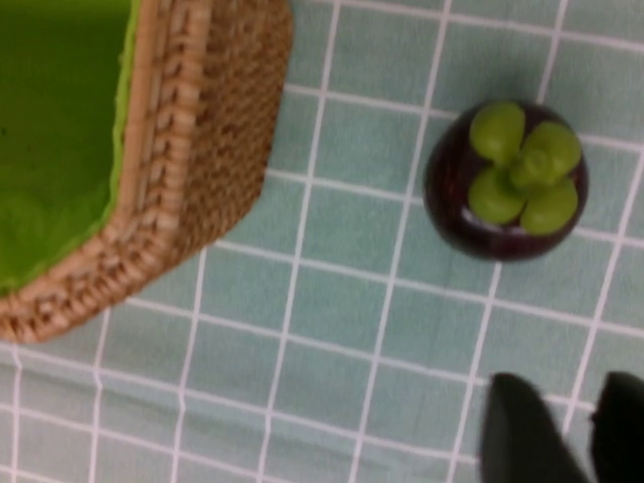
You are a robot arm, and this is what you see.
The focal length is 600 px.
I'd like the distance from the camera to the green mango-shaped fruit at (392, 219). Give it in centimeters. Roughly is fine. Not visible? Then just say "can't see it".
can't see it
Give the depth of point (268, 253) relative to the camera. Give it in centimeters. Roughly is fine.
29 centimeters
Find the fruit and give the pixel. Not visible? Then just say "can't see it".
(506, 181)
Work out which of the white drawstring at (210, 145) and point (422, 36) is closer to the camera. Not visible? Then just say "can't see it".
can't see it
